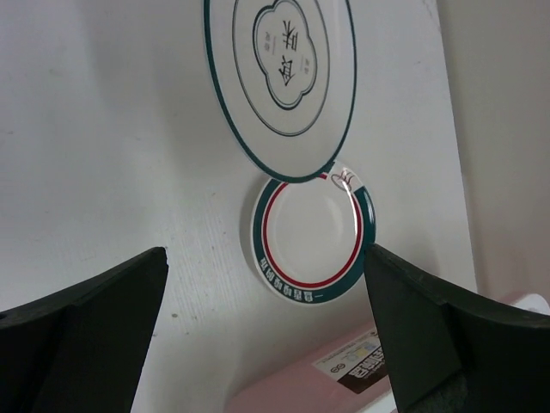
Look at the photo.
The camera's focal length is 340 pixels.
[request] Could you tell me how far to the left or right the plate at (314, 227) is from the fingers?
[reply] 5.2 cm to the right.
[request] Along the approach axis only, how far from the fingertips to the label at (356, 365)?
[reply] 2.3 cm.
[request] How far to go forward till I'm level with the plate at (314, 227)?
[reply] 17.0 cm.
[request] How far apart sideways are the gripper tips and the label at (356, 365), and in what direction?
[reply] 9.1 cm to the right.
